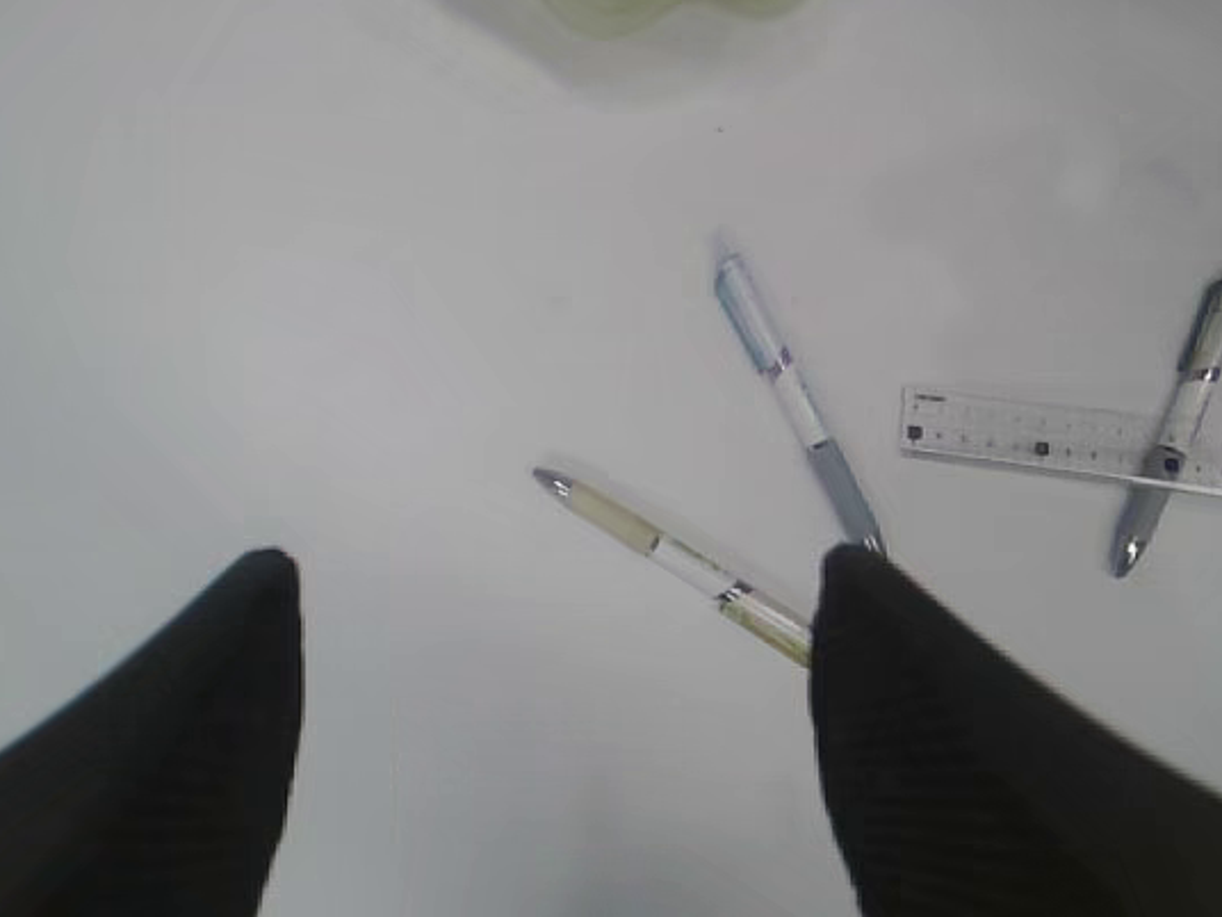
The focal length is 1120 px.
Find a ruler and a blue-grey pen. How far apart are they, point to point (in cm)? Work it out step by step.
Ruler: at (1090, 443), depth ≈ 46.5 cm
Blue-grey pen: at (735, 288), depth ≈ 46.3 cm
Offset across the image ≈ 15.9 cm
Depth offset = 46.5 - 46.3 = 0.2 cm
Distance = √(offset across the image² + depth offset²) = √(15.9² + 0.2²) = 15.9 cm
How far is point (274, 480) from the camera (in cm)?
45.0
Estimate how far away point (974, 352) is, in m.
0.470
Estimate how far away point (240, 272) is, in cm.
46.4
